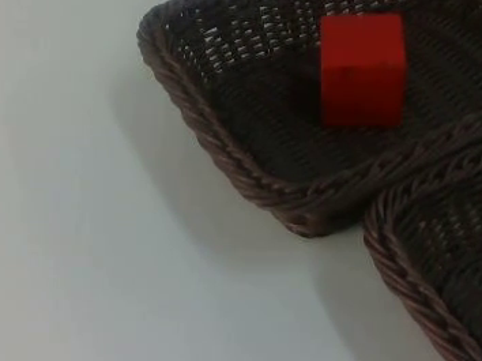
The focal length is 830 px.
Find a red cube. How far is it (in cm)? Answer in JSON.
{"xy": [362, 46], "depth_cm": 49.0}
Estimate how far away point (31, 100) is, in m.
0.566
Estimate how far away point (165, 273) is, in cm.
47.2
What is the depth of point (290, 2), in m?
0.550
